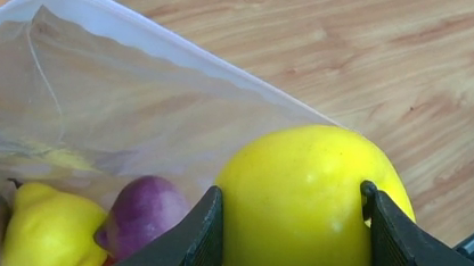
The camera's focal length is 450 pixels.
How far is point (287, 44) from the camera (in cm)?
51.0
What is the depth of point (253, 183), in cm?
13.5
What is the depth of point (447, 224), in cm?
51.8
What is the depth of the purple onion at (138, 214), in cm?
29.8
